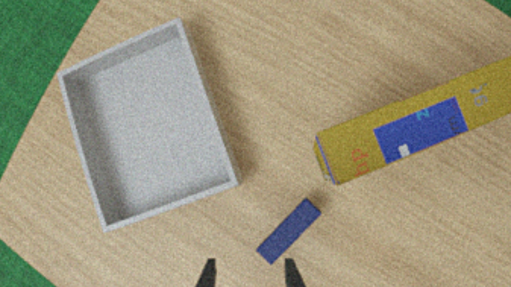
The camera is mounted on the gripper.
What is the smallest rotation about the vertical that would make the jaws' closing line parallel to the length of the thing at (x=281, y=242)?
Roughly 46 deg
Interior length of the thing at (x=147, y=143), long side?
Roughly 12.6 cm
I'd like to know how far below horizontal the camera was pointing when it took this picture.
Roughly 83 deg
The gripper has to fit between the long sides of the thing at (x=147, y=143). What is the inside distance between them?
Roughly 10.3 cm
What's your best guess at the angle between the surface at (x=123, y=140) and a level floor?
Roughly 0 deg
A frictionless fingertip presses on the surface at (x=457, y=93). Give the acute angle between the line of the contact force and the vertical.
Roughly 0 deg
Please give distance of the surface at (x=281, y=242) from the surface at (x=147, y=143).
Roughly 13.3 cm
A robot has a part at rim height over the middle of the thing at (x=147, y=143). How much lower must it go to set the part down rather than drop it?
Roughly 2.8 cm
